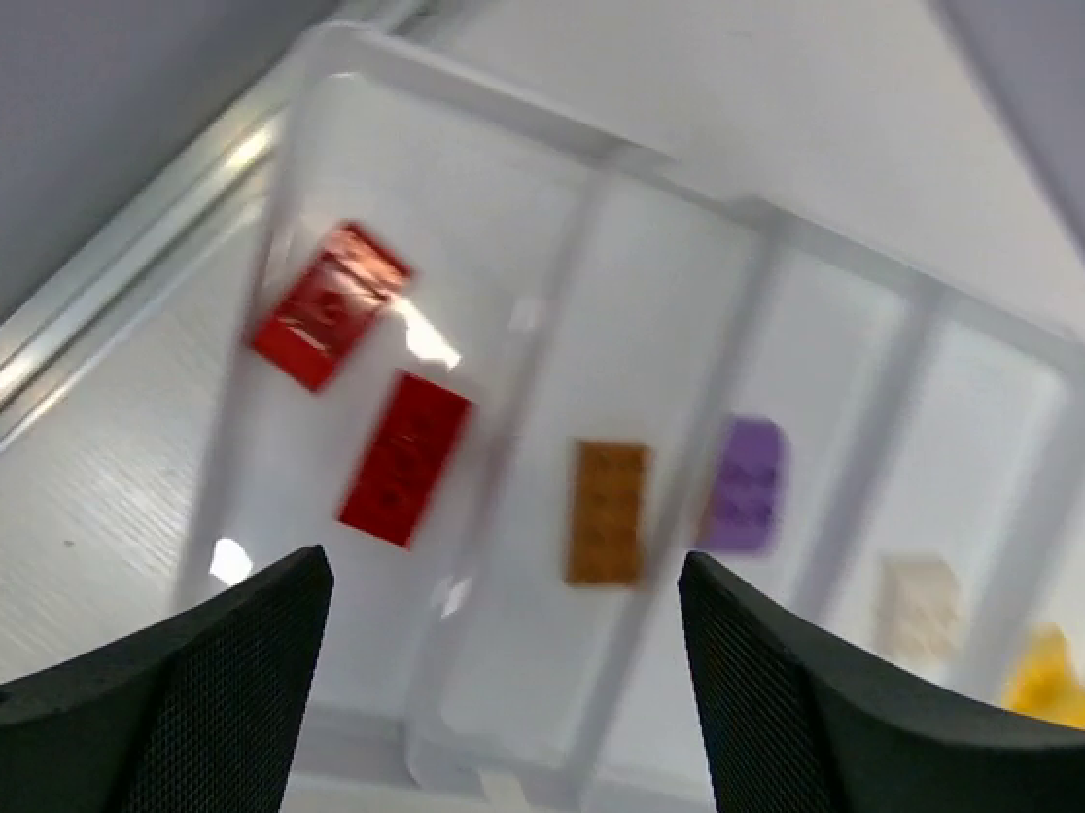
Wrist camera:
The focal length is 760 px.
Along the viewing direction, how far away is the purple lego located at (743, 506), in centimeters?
I'd estimate 33.3 cm.
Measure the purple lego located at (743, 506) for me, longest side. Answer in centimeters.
I'd say 6.0 cm.
